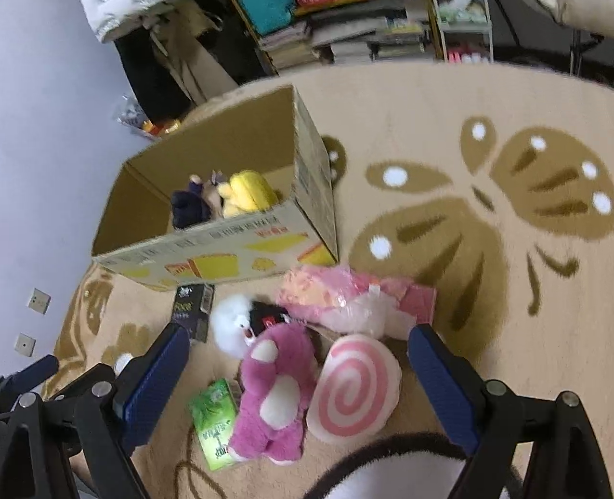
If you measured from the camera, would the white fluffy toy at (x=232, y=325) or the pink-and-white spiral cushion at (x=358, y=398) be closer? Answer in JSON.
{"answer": "pink-and-white spiral cushion"}
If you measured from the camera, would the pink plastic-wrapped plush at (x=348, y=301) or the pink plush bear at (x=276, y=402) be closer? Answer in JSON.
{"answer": "pink plush bear"}
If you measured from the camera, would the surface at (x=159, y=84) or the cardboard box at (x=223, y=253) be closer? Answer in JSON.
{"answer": "cardboard box at (x=223, y=253)"}
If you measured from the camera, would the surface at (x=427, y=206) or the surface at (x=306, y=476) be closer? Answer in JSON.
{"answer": "surface at (x=306, y=476)"}
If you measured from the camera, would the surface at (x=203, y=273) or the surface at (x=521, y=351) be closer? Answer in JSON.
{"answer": "surface at (x=521, y=351)"}
